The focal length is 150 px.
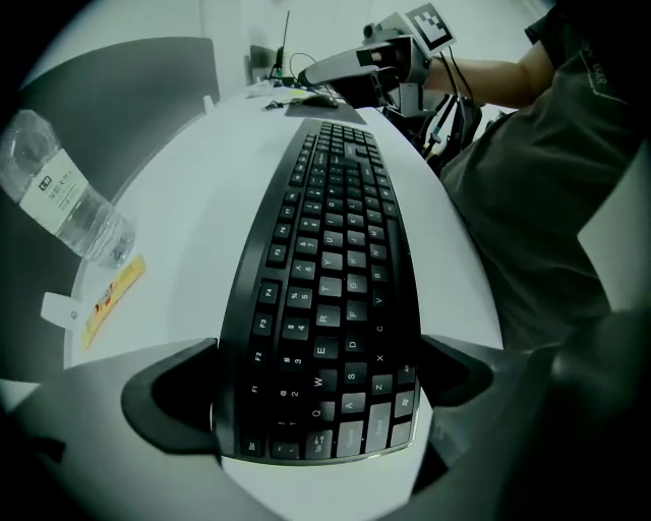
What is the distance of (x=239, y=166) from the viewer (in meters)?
0.192

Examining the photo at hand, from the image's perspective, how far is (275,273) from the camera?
0.345 ft

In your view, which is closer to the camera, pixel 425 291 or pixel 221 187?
pixel 425 291

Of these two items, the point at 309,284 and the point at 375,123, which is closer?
the point at 309,284

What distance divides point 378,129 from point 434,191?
0.870ft

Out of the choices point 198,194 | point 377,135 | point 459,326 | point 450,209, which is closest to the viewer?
point 459,326

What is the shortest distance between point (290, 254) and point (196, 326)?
0.103m

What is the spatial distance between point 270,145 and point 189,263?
0.236 meters

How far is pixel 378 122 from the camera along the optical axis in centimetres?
37.6

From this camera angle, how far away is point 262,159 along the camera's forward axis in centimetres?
20.5

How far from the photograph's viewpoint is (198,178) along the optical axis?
0.172m

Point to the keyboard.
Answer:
[326,284]

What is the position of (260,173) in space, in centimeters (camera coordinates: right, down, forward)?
(-9.1, -12.2, 18.9)

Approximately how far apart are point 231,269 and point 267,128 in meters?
0.324

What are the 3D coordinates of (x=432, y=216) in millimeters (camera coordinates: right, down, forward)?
(159, -66, 198)

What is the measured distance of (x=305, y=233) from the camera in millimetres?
119

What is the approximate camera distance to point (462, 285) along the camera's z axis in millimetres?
155

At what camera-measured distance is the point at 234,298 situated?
0.097m
